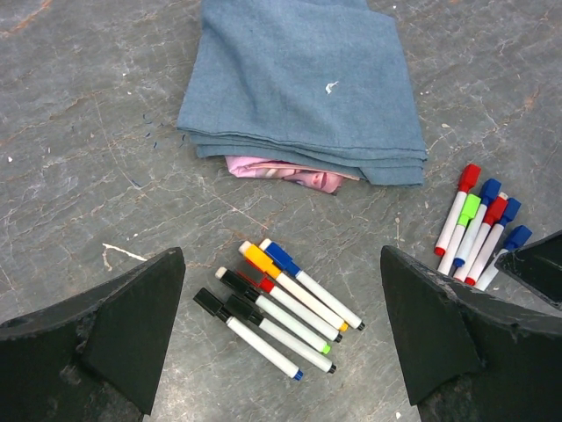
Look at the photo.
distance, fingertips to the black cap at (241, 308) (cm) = 14.4
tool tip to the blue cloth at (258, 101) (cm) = 20.0
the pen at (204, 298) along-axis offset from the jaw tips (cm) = 4.2
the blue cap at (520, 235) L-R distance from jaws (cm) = 23.0 to the right
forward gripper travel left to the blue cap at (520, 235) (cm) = 10.9
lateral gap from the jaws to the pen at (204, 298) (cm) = 6.4 to the left
